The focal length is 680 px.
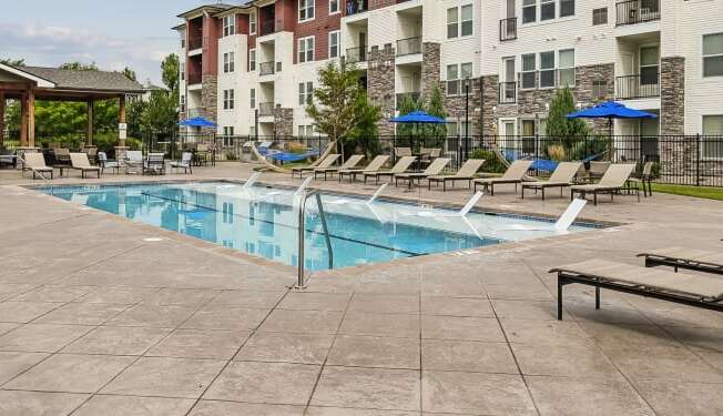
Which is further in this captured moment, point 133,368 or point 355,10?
point 355,10

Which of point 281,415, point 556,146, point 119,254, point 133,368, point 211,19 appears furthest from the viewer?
point 211,19

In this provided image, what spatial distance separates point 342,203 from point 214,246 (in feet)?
28.6

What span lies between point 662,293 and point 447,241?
723cm

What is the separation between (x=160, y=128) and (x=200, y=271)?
57292 millimetres

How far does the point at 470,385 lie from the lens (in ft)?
13.5

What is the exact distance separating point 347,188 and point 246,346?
16501mm

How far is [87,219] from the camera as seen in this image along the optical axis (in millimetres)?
12305

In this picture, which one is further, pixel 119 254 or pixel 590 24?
pixel 590 24

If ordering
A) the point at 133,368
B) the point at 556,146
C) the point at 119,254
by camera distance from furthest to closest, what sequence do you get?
the point at 556,146 > the point at 119,254 > the point at 133,368

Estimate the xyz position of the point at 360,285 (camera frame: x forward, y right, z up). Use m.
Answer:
(6.94, -0.01, -0.79)

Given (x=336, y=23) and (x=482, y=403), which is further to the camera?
(x=336, y=23)

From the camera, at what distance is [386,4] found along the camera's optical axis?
3825cm

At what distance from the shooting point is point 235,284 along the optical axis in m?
6.93

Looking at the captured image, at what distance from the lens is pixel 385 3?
126 feet

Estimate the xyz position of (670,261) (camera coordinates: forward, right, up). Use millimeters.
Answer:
(6203, 2812, -485)

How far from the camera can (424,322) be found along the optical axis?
5555 millimetres

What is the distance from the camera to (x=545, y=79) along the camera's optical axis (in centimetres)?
3017

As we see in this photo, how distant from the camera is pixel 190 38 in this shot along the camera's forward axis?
58750mm

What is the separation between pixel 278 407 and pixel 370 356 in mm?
1046

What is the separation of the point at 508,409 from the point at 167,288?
403cm

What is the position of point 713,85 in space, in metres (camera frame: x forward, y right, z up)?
(25.11, 12.98, 4.50)

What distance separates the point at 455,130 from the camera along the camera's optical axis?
34.4 meters
